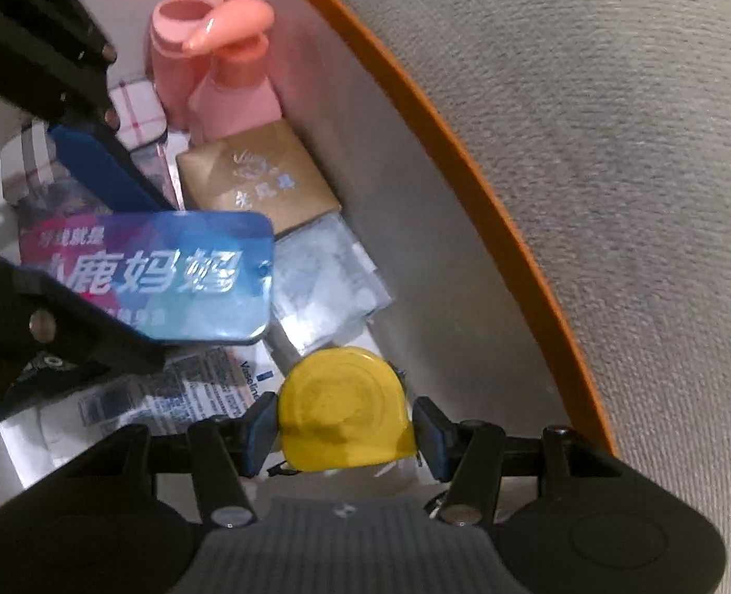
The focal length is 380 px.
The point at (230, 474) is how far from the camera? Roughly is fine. approx. 3 in
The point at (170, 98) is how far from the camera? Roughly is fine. approx. 7 in
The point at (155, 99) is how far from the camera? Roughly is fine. approx. 7 in
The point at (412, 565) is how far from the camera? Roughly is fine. approx. 2 in
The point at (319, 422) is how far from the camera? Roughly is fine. approx. 5 in
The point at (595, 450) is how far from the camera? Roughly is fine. approx. 3 in
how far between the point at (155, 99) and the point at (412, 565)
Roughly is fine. approx. 10 in
